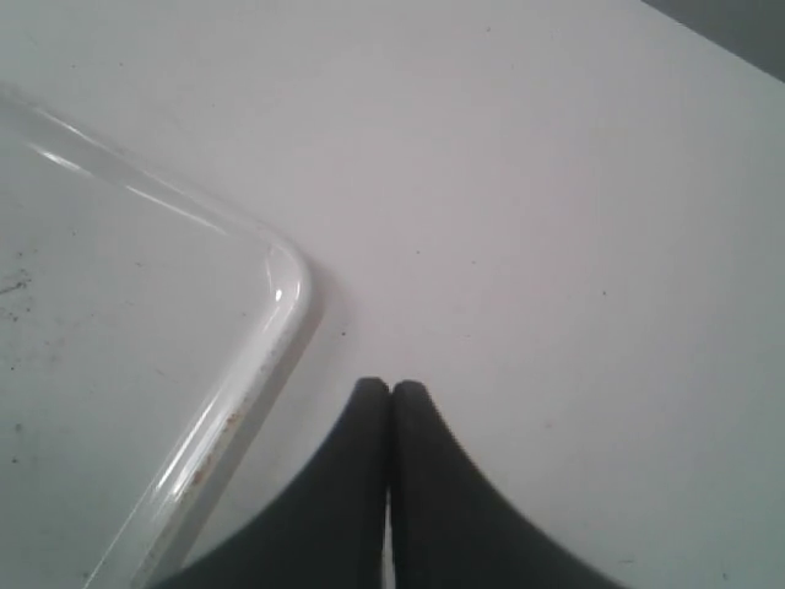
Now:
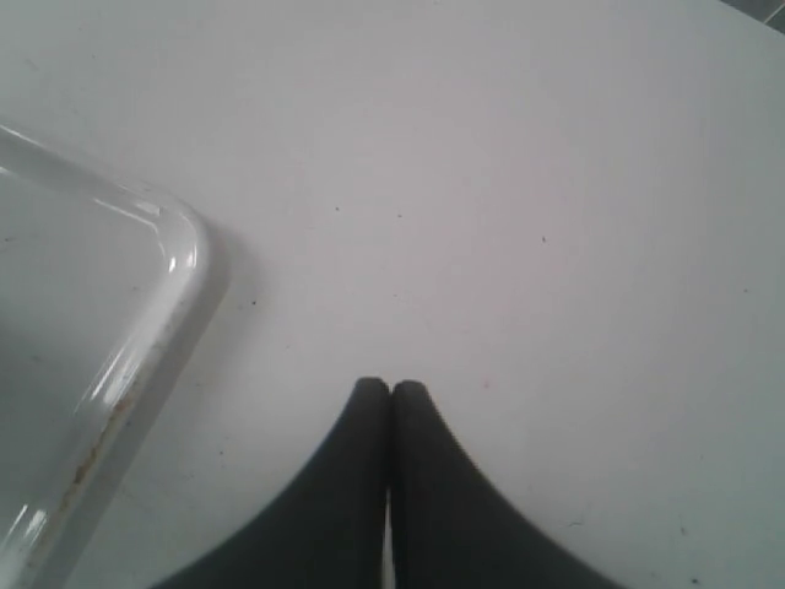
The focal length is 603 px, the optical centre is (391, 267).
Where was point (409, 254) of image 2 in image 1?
[482, 298]
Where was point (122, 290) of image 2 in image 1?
[234, 316]
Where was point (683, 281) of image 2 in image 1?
[734, 339]
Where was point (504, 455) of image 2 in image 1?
[564, 490]
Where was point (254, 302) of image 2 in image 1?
[346, 334]
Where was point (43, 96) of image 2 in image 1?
[171, 139]
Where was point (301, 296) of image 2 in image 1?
[386, 331]
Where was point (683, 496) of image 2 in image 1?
[727, 540]
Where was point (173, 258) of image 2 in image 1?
[279, 290]
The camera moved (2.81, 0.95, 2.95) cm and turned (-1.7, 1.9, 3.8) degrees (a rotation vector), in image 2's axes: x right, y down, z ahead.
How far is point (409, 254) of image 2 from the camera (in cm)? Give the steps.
Match in image 1: (482, 298)
Lens distortion: small
With the camera's turn undone = (482, 298) rotated by (1.7, -1.9, -3.8) degrees = (463, 275)
Shift in x = 463 - 409 = 54 px
Pixels from centre = 463 - 391 = 72 px
Depth = (focal length * move right - pixels from centre * move ahead) / shift = (603 * 2.81 - 72 * 2.95) / 54 = (1694.43 - 212.4) / 54 = 1482.03 / 54 = 27.4 cm
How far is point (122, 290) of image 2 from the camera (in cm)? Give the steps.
Match in image 1: (234, 316)
Lens distortion: small
With the camera's turn undone = (234, 316) rotated by (1.7, -1.9, -3.8) degrees = (216, 309)
Shift in x = 216 - 122 = 94 px
Pixels from centre = 216 - 391 = -175 px
Depth = (focal length * move right - pixels from centre * move ahead) / shift = (603 * 2.81 - (-175) * 2.95) / 94 = (1694.43 - (-516.25)) / 94 = 2210.68 / 94 = 23.5 cm
